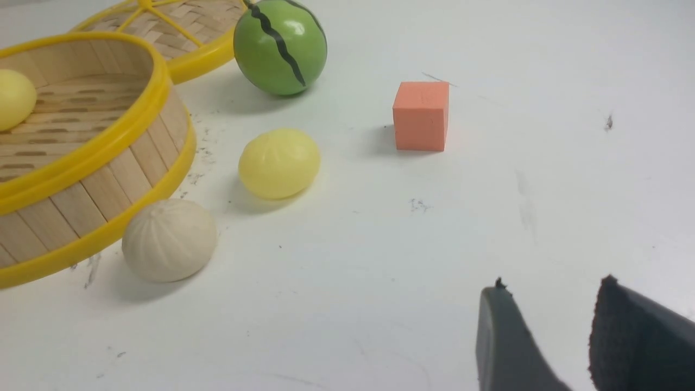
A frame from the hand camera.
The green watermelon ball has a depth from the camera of 37 centimetres.
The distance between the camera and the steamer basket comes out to 30 centimetres.
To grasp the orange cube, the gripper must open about 4 centimetres.
